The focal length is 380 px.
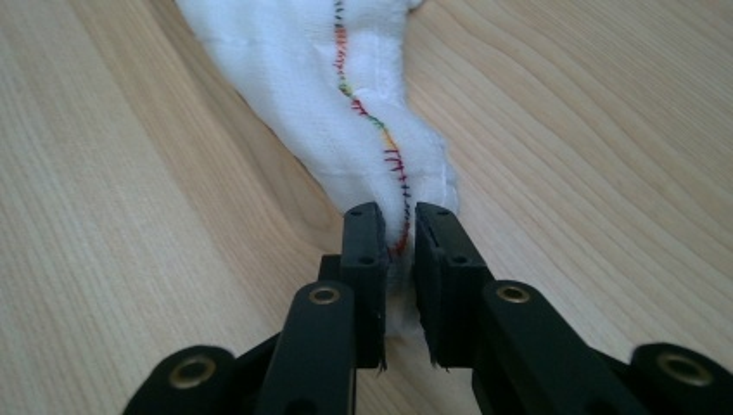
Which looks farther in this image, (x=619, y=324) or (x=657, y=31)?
(x=657, y=31)

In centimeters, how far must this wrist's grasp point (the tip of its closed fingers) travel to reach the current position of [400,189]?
1.2

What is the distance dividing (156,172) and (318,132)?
63 millimetres

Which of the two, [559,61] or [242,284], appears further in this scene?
[559,61]

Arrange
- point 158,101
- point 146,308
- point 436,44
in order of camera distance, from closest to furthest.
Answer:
point 146,308
point 158,101
point 436,44

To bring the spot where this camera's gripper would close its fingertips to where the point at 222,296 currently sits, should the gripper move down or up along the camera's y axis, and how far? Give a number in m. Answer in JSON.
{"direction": "down", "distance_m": 0.022}

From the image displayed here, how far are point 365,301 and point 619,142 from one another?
0.146 metres

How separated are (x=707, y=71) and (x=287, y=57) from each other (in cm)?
20.1

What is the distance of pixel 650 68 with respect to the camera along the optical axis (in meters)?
0.180

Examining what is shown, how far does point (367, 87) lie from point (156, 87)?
8.4cm

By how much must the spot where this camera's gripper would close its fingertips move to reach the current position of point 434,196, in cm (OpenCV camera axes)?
(1.3, -1.0, 0.6)

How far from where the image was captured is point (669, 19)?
19.7 cm

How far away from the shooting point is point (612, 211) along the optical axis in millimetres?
145

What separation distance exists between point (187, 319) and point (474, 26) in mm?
175

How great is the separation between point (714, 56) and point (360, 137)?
0.197 meters

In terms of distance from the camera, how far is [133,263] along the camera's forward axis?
4.71 inches

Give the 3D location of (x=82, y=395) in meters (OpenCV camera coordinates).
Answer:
(-0.079, 0.052, 0.104)

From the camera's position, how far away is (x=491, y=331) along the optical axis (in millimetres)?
63

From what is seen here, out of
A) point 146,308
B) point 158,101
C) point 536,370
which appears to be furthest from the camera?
point 158,101

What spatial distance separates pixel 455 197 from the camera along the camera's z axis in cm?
13.2

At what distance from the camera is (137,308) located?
0.114 meters

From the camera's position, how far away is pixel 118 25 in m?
0.161

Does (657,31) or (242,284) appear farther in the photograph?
(657,31)

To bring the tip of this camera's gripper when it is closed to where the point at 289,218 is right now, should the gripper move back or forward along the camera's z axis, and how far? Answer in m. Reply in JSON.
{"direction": "forward", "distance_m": 0.019}

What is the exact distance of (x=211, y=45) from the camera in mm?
151

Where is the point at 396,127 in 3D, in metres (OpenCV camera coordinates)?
(0.011, -0.028, 0.130)

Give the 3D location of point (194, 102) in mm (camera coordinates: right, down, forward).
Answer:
(-68, -41, 148)
